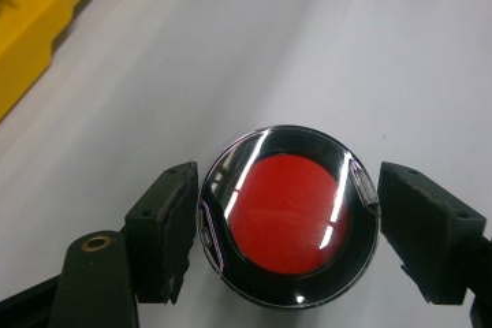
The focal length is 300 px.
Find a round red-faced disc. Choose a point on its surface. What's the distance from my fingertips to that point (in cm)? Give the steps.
Where the fingertips would meet: pixel (287, 183), depth ≈ 11.4 cm
Round red-faced disc: pixel (287, 228), depth ≈ 8.2 cm
Ahead = object depth - fingertip depth = 8.2 - 11.4 = -3.2 cm
Right of the fingertips ≈ -0.3 cm
Down from the fingertips ≈ 1.1 cm
Distance = sqrt(ahead^2 + right^2 + down^2) = sqrt((-3.2)^2 + (-0.3)^2 + 1.1^2) = 3.4 cm
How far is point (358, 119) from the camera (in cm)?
16.6
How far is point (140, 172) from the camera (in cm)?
14.5
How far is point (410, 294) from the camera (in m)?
0.13
